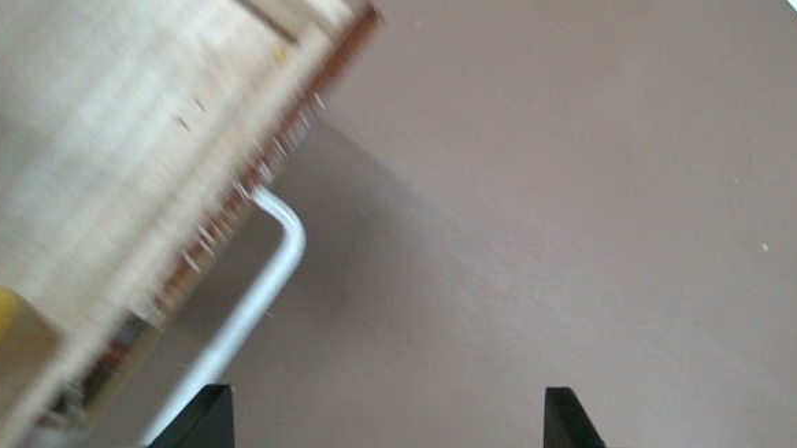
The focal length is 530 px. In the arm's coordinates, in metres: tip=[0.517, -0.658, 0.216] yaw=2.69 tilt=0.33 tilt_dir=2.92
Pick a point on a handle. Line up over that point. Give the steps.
Handle: pixel (255, 292)
Spot straight below the gripper: (308, 300)
Offset right in the picture ~ -0.035 m
Offset up in the picture ~ 0.008 m
Picture right, in the arm's axes = (cos(yaw), sin(yaw)) = (cos(2.69), sin(2.69)) = (-0.900, 0.436)
Picture up, in the arm's axes = (-sin(yaw), cos(yaw)) = (-0.436, -0.900)
Move = offset right * picture right + offset up * picture up = -0.035 * (-0.900, 0.436) + 0.008 * (-0.436, -0.900) = (0.028, -0.022) m
Target = tip + move = (0.517, -0.658) + (0.028, -0.022) = (0.545, -0.680) m
Distance to move = sqrt(0.028**2 + (-0.022)**2) = 0.036 m
Lined up to begin with (within 0.02 m)? 0.036 >= 0.02, so no
